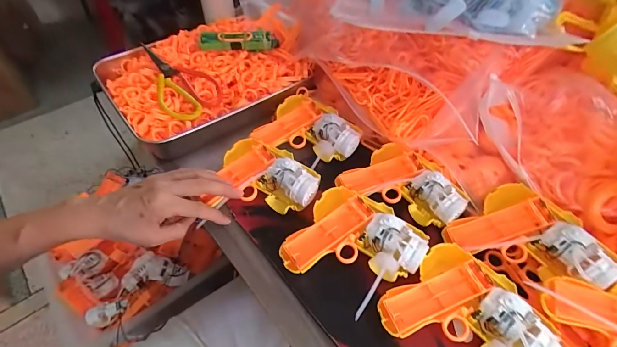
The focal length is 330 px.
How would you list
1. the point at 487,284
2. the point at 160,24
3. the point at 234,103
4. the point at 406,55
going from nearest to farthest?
the point at 487,284 → the point at 406,55 → the point at 234,103 → the point at 160,24

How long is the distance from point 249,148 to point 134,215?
0.164 metres

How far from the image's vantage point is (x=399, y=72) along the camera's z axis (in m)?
0.448

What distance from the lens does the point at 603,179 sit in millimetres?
368

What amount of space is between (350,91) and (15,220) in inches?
16.64

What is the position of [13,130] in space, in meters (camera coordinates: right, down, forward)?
(-1.269, -0.185, 1.419)

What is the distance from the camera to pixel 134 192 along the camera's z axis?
36.1 cm

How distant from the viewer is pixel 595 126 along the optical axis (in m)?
0.376

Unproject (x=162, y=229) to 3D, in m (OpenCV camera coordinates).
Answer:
(-0.163, 0.062, 0.367)

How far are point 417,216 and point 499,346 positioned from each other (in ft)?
0.526

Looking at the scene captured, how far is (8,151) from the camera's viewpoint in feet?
4.535

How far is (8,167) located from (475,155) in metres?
1.715

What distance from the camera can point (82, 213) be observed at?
342 mm

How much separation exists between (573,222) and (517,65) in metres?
0.211

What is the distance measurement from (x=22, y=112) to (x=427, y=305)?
1.820m

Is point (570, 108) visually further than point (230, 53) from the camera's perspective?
No

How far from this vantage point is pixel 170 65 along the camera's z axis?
51.4 centimetres

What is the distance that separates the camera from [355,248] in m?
0.367

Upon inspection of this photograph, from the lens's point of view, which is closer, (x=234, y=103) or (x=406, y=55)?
(x=406, y=55)

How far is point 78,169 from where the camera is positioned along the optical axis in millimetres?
1394

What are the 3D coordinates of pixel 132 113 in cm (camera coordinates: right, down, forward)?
(-25.0, -8.6, 46.8)

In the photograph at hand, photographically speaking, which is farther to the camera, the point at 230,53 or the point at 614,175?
the point at 230,53

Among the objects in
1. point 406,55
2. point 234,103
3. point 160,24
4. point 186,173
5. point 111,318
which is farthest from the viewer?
point 160,24
